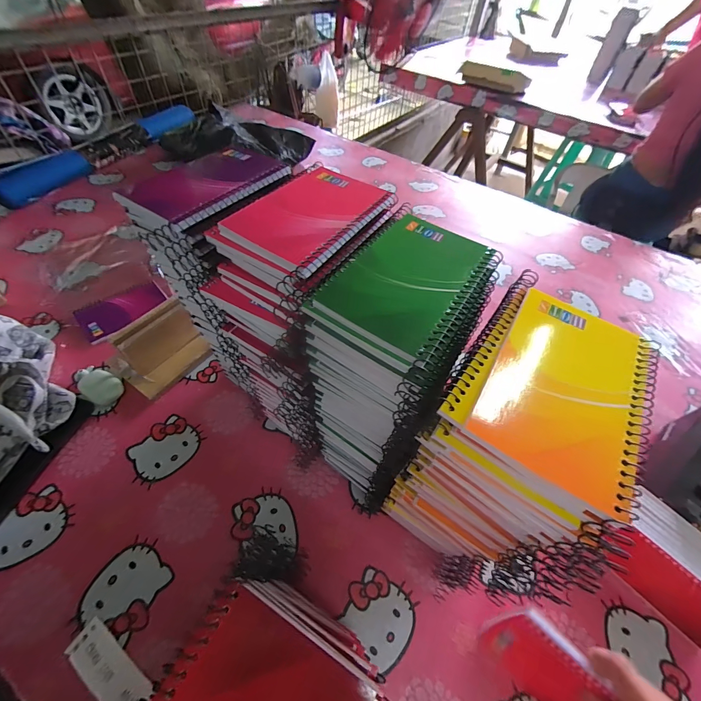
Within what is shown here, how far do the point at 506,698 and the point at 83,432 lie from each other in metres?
0.561

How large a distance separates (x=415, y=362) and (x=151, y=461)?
1.279ft

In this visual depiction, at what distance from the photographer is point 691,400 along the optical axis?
21.16 inches

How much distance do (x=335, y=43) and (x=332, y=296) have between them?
173.3 cm

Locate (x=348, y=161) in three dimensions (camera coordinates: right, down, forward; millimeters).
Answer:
(-7, -557, 969)

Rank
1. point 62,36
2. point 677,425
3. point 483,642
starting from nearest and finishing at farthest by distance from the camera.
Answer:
1. point 483,642
2. point 677,425
3. point 62,36

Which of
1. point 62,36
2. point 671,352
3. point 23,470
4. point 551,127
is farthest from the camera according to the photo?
point 551,127

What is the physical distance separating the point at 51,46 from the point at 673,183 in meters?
1.885

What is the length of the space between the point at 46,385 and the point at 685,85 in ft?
5.876

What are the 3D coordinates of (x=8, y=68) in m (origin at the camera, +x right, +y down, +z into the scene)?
(-0.739, -0.608, 0.708)

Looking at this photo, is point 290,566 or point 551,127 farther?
point 551,127

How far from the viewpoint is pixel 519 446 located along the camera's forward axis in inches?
6.75

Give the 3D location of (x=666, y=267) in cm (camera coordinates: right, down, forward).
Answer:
(74.6, -19.7, 77.5)

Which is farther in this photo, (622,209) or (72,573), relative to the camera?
(622,209)

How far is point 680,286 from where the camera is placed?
731 mm

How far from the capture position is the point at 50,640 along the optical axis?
0.317m

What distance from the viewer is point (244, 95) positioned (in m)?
2.114

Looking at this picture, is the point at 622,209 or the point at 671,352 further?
the point at 622,209

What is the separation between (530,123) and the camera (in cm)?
148.8

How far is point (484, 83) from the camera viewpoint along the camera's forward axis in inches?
58.71

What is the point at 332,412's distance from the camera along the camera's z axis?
306 mm

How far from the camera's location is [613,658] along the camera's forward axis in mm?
263

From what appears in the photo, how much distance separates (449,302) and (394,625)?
0.338m
